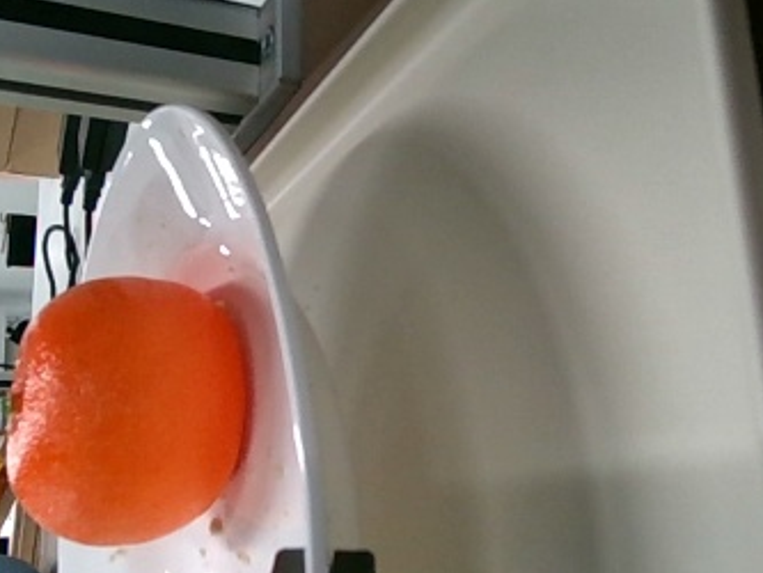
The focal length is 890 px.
<question>Which object lies further away from the lens, the orange or the plate at x=184, y=216?</question>
<answer>the plate</answer>
<question>gripper aperture needed for the orange (centimetres)?</question>
<answer>5.8 centimetres</answer>
<question>Length of the straight line joining the plate at x=184, y=216 and the orange at x=127, y=429 (centimetres)?</question>
<answer>6.5 centimetres</answer>
